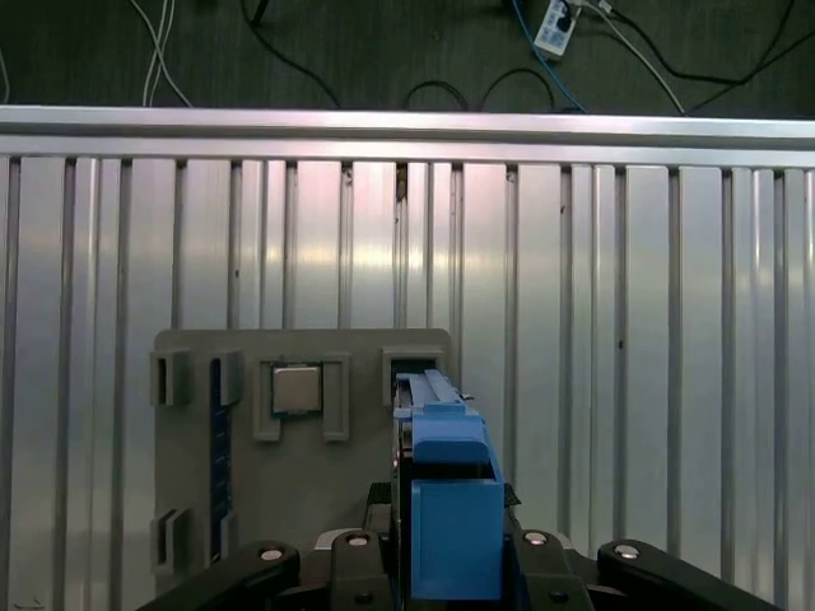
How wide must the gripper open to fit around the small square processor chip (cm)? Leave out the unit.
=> 3.1
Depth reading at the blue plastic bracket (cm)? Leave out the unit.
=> 11.6
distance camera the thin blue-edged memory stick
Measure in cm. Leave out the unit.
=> 33.4
